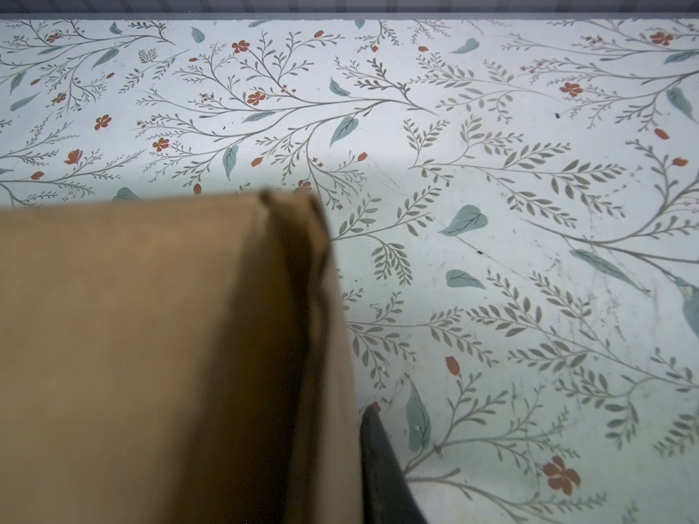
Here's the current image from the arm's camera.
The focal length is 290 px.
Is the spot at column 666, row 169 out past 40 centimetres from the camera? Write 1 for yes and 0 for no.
0
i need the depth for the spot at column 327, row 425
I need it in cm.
Around 8.6 centimetres.
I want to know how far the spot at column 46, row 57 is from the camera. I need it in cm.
Around 31.8 centimetres.
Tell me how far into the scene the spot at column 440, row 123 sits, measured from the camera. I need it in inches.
Around 9.0 inches.
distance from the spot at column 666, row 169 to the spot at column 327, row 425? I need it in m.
Around 0.263 metres.
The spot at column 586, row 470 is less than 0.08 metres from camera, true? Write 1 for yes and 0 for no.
0
